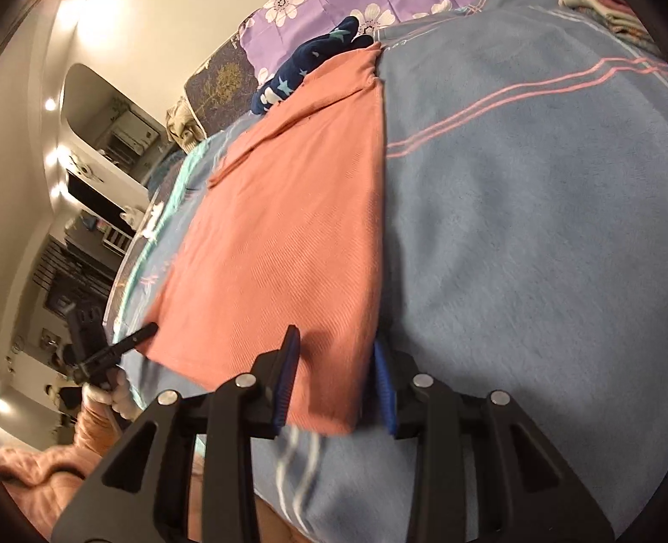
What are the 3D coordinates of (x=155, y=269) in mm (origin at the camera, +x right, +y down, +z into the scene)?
(-455, -2, 556)

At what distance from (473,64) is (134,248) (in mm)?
1167

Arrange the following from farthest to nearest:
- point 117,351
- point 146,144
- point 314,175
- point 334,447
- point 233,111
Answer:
point 146,144
point 233,111
point 117,351
point 314,175
point 334,447

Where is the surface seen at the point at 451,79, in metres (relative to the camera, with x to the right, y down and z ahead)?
(0.102, -0.166, 0.165)

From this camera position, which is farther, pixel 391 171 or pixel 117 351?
pixel 117 351

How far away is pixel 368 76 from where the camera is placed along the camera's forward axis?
0.854ft

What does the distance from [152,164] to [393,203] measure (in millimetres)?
4004

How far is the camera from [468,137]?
133 millimetres

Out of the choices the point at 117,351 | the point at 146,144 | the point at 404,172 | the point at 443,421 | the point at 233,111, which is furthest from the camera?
the point at 146,144

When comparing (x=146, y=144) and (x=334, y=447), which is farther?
(x=146, y=144)

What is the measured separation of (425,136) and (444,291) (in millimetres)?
117

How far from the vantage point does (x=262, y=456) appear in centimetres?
12.0

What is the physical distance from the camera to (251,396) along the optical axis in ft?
0.237

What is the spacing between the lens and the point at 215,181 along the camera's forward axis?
434 mm

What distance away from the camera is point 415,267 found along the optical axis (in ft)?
0.387

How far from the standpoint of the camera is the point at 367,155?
0.594 ft

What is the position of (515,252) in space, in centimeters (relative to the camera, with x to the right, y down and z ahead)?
(7.5, -0.7, 8.9)

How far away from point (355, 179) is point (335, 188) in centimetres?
1.8

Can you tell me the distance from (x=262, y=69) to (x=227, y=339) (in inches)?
51.04

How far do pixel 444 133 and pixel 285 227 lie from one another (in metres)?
0.134

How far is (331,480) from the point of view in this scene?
0.297 ft

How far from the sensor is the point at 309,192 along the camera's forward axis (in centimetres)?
20.3

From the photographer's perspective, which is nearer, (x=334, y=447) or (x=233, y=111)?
(x=334, y=447)
